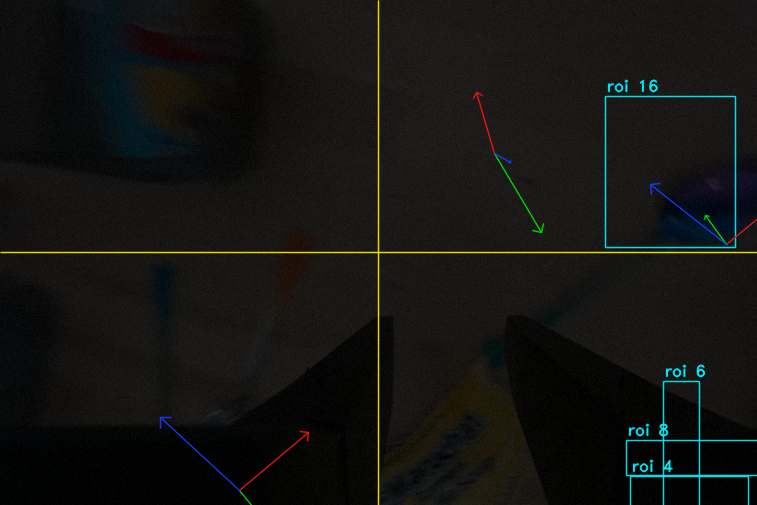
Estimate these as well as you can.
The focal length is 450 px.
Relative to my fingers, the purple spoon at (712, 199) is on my right.
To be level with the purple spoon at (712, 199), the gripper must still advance 7 in.
